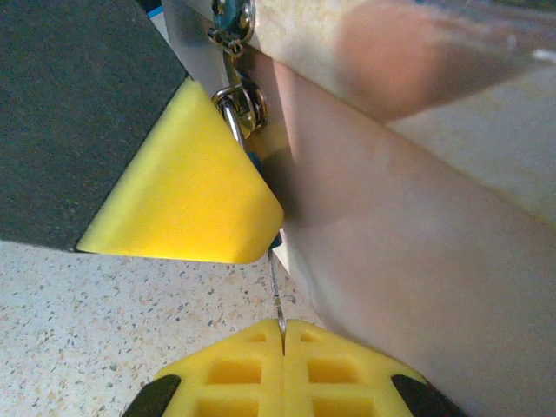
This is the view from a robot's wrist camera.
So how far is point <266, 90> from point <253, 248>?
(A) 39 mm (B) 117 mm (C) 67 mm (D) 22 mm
A
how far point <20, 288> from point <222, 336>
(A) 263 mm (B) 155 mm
B
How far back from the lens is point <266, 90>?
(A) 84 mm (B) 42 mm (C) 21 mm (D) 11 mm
A
